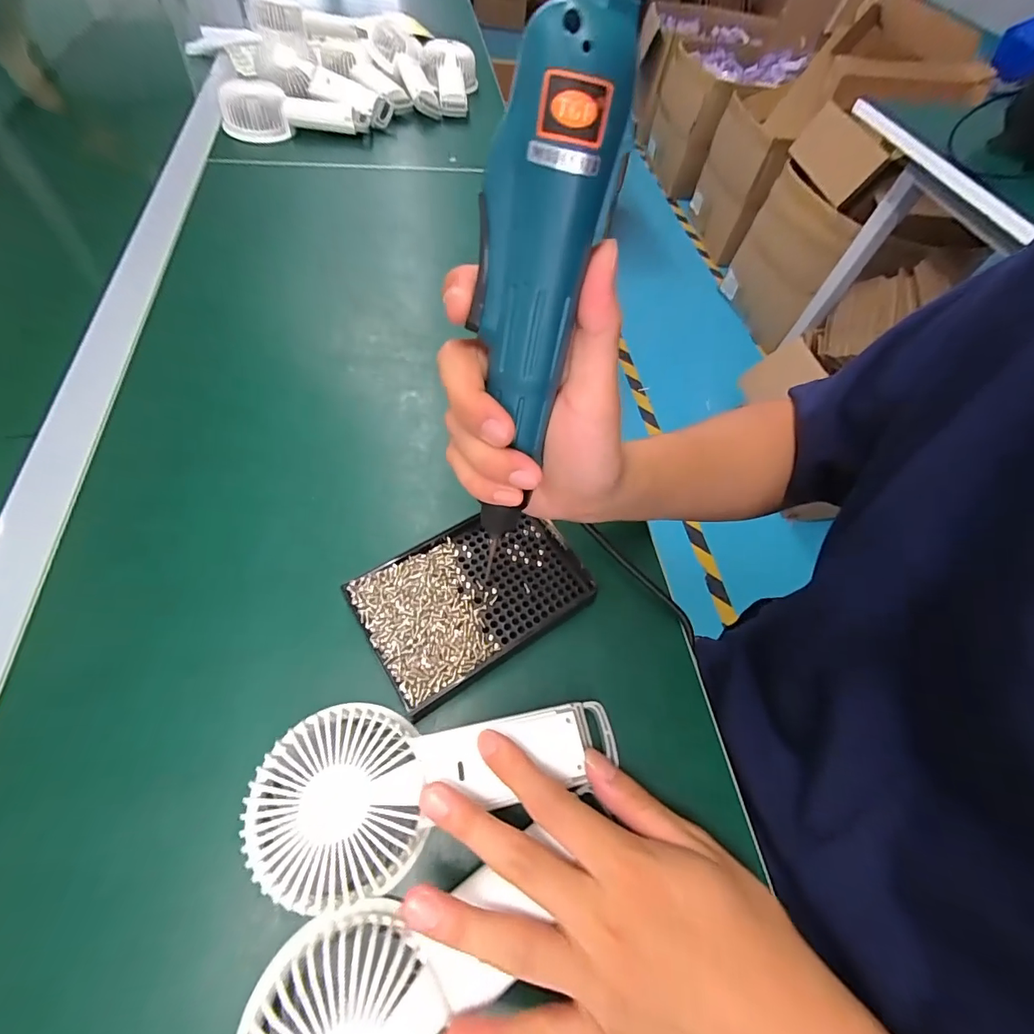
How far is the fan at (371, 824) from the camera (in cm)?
23.5
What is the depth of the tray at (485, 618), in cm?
29.0
